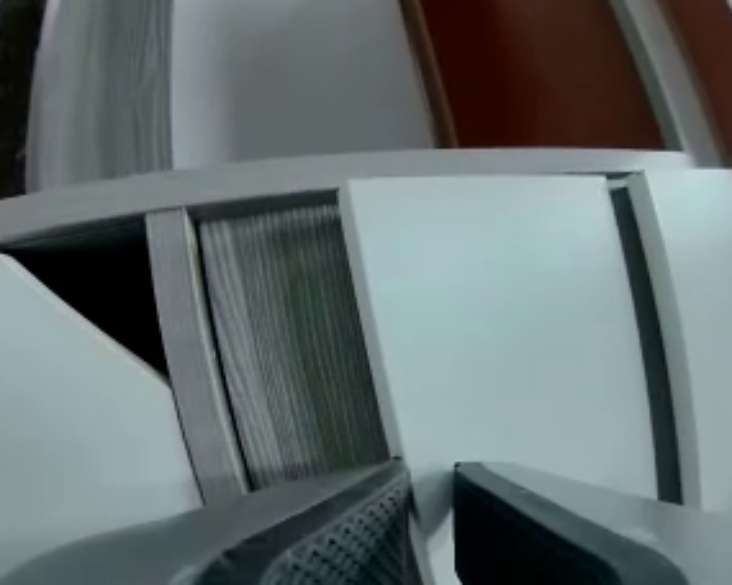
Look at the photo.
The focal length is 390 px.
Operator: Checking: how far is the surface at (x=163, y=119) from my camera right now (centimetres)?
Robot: 33.7 cm
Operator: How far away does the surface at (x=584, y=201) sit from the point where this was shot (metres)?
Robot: 0.138 m
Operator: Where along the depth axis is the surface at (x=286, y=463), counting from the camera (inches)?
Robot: 4.9 in
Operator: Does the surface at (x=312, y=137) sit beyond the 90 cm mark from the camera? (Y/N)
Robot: N
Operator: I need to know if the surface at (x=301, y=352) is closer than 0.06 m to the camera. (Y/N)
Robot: N
